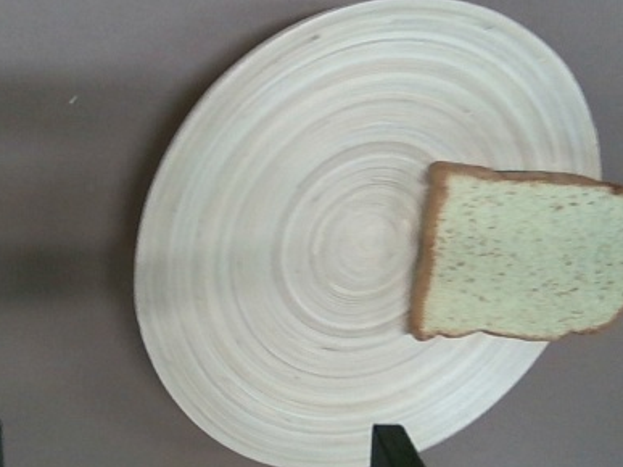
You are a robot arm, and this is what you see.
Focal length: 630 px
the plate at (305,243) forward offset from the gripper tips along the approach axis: 8.6 in.
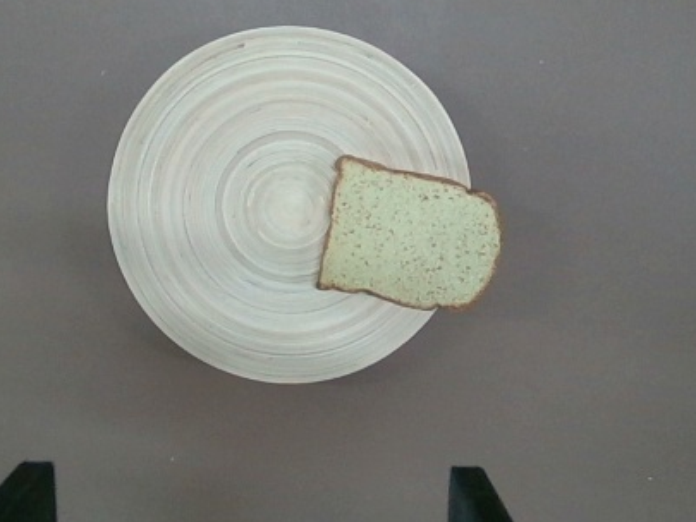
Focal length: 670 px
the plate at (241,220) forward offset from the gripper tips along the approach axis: 16.5 in.
